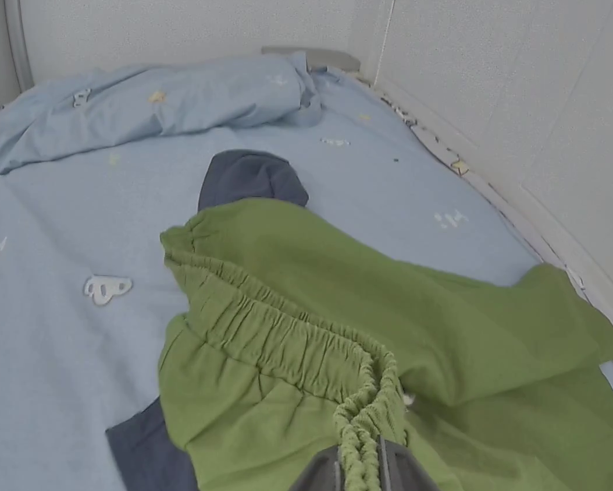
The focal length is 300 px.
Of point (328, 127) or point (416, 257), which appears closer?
point (416, 257)

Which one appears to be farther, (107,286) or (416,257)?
(416,257)

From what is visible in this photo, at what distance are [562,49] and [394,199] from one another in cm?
34.1

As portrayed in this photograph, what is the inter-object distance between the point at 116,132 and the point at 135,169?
125mm

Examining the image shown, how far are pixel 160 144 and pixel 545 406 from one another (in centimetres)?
62.7

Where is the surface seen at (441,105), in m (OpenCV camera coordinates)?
(0.287, -0.321, 0.610)

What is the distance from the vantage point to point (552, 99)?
0.334 m

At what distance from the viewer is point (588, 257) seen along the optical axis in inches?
11.63

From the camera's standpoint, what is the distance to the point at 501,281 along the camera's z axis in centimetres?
30.5

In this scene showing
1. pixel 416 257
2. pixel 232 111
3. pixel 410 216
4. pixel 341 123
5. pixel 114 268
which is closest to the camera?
pixel 114 268

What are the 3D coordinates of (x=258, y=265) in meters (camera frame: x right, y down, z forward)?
(-0.038, 0.015, 0.239)

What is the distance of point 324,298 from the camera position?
0.216 metres

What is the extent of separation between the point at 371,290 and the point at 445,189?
310 millimetres

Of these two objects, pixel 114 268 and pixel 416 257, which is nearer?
pixel 114 268

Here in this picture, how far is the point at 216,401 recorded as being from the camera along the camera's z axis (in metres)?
0.133

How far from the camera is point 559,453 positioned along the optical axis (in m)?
0.153

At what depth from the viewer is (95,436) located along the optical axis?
6.66 inches

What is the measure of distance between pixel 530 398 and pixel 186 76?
73.2 centimetres

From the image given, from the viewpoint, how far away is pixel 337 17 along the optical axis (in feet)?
4.109

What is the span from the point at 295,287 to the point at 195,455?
0.131 m

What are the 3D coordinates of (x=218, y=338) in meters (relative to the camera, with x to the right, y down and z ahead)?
(-0.047, 0.047, 0.151)

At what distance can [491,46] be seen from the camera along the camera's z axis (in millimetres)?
434

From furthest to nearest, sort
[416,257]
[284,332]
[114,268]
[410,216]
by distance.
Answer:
[410,216] → [416,257] → [114,268] → [284,332]
